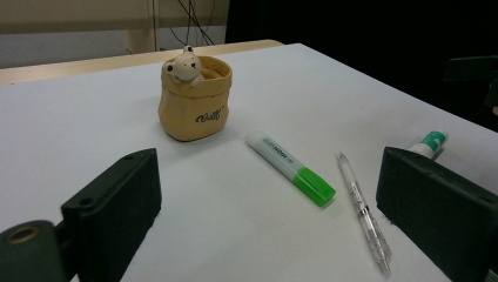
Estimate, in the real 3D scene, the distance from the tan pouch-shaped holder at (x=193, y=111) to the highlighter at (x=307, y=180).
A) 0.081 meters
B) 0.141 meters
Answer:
B
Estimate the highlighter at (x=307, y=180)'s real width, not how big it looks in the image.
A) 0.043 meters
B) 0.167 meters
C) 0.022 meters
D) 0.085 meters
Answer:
C
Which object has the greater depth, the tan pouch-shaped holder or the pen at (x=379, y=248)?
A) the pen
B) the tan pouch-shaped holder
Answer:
B
